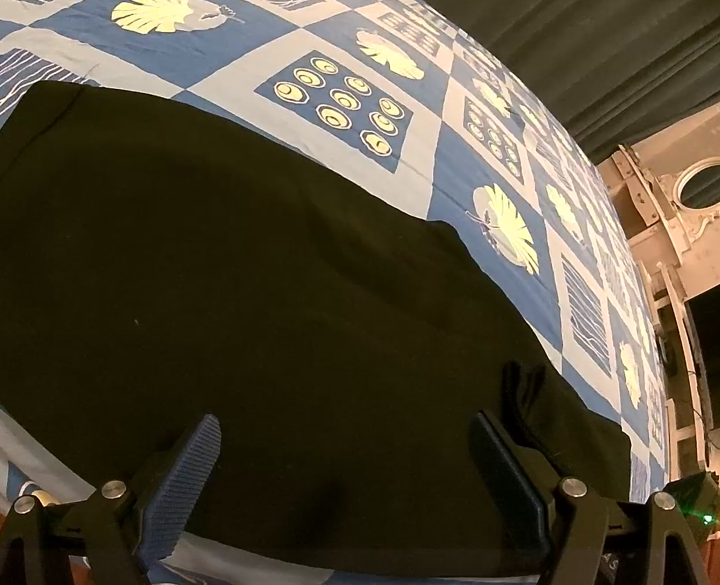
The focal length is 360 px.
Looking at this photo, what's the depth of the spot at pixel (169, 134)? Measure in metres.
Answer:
approx. 0.156 m
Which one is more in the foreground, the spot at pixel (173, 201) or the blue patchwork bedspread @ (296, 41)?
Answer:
the spot at pixel (173, 201)
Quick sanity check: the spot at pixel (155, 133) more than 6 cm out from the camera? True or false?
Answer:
true
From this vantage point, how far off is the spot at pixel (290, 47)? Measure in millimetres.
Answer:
approx. 327 mm
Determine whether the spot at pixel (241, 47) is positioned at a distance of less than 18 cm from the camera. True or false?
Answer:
false
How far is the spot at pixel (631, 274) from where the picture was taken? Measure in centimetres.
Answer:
approx. 88.7 cm
